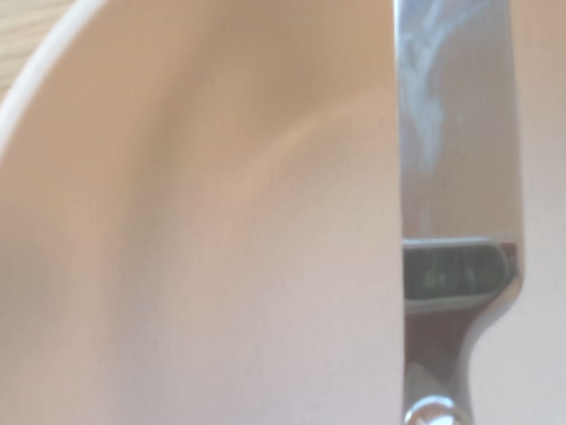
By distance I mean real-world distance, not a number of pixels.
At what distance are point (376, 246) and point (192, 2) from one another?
0.281ft

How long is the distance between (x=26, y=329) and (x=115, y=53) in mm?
60

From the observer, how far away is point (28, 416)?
0.598 feet

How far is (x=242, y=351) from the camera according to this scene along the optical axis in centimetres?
23.3

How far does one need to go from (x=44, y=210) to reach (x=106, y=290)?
3.4 cm

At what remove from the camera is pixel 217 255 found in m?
0.232

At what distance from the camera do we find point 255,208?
234mm

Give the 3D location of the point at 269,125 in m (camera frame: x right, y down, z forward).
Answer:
(-0.003, -0.023, 0.229)

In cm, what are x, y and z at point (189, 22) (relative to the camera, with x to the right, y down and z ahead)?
(-2.0, -4.1, 19.0)

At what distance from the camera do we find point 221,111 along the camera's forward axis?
0.219m

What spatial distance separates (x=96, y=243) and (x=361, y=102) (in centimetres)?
7.8

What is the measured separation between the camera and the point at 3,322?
176mm

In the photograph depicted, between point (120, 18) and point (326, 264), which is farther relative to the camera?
point (326, 264)

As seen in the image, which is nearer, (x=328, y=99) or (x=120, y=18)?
(x=120, y=18)

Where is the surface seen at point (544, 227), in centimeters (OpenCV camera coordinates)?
(7.0, 0.4, 23.4)

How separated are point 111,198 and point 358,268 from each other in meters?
0.069

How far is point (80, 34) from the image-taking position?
16.3 centimetres

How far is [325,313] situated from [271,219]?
0.095 ft

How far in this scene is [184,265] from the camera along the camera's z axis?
227mm

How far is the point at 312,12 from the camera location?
207 millimetres

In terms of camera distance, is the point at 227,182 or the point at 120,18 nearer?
the point at 120,18
